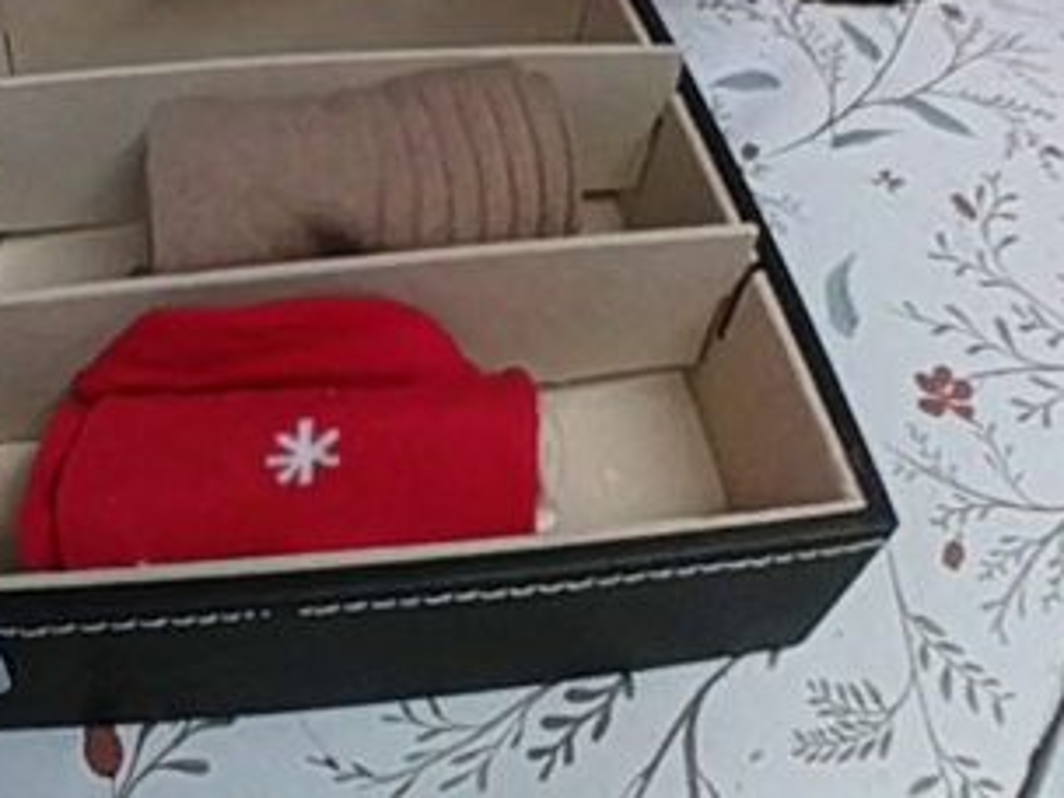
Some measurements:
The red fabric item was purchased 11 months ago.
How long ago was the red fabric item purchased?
11 months ago

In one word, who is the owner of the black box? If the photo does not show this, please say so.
Unknown

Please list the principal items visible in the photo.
Divided box, red fabric roll, brown fabric roll, floral-patterned surface

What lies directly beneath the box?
A floral-patterned surface

If you measured the tan ribbed roll at <362, 166> with a tape, what would you get along its longest side (inches)? Just the number.
3.4

How far does the red roll at <292, 463> sit from the tan ribbed roll at <362, 166> (inches)? Just the number.
2.5

